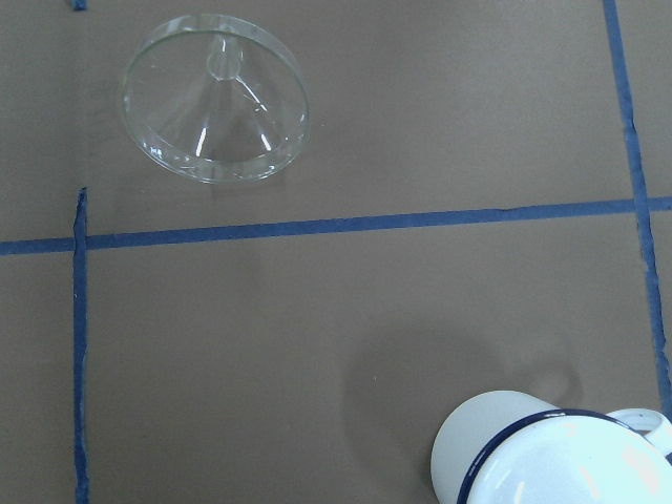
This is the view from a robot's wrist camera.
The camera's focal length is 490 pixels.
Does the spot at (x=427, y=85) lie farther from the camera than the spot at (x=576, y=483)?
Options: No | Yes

Yes

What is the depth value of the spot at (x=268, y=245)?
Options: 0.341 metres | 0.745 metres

0.341 metres

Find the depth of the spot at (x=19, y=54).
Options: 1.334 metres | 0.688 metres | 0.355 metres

0.355 metres

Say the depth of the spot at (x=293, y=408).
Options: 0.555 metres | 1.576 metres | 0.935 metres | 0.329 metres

0.329 metres

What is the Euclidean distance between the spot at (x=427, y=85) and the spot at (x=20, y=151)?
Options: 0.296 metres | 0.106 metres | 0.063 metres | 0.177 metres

0.296 metres

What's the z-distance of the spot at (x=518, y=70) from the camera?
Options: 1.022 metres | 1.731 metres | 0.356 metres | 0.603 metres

0.356 metres

